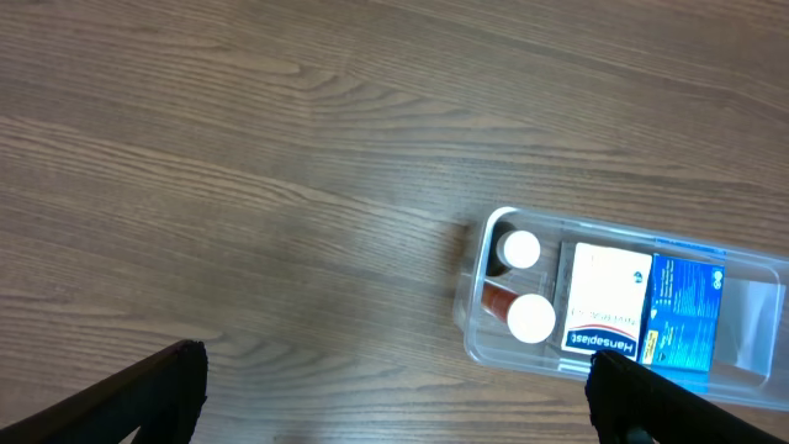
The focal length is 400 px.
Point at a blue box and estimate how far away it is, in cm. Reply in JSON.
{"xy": [683, 306], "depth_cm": 40.2}
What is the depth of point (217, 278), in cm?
39.8
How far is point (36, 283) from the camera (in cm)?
38.1
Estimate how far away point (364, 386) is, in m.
0.408
